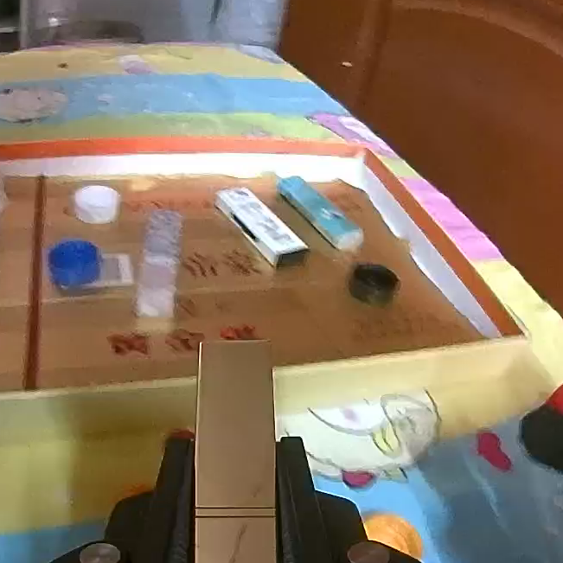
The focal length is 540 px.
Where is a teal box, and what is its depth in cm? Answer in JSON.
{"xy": [320, 212], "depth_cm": 37.0}
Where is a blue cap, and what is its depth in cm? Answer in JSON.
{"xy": [73, 264], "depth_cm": 28.7}
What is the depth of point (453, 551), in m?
0.208
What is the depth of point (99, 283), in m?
0.296
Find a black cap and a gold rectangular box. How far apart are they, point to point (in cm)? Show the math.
Black cap: at (374, 284), depth ~ 31.6 cm
Gold rectangular box: at (236, 441), depth ~ 11.6 cm
Offset in the image plane ~ 9.4 cm
Depth offset = 31.6 - 11.6 = 20.0 cm
Distance = sqrt(offset in the image plane**2 + depth offset**2) = sqrt(9.4**2 + 20.0**2) = 22.1 cm
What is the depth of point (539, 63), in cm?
50.2
